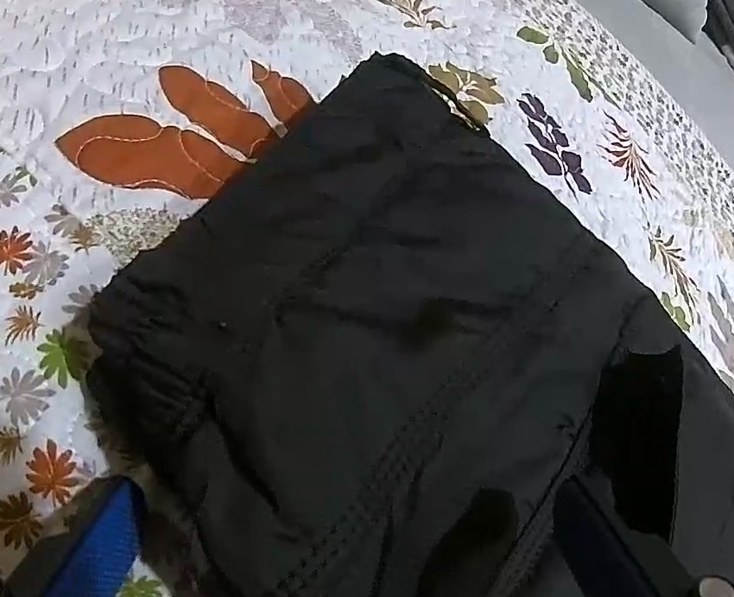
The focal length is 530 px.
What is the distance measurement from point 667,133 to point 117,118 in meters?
0.579

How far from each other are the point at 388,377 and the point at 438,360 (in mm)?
17

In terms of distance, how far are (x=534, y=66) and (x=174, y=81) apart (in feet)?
1.040

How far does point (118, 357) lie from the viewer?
0.101 metres

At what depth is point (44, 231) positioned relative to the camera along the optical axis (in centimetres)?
13.1

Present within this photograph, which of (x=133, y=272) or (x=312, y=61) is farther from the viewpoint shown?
(x=312, y=61)

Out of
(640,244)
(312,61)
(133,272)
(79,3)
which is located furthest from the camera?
(640,244)

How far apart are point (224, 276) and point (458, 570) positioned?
8.5 centimetres

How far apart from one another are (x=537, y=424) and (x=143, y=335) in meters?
0.102

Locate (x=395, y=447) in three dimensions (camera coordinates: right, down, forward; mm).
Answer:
(6, 32, 110)

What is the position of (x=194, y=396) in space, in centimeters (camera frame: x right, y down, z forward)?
(-3.2, 1.8, 9.3)

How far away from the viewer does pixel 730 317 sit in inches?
15.72

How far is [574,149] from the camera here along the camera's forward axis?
1.156ft

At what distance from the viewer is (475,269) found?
14.8 cm

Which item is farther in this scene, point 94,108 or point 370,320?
point 94,108

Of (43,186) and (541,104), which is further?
(541,104)

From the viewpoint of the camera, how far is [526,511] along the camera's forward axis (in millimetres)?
124

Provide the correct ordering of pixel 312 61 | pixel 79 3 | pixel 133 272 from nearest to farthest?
1. pixel 133 272
2. pixel 79 3
3. pixel 312 61

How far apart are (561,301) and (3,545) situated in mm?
173

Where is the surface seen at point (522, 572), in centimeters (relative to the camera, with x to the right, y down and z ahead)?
(4.0, 6.9, 11.7)

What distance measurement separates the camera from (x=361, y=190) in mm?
146

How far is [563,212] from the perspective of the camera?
0.592 ft

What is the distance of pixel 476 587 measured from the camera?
0.361 feet
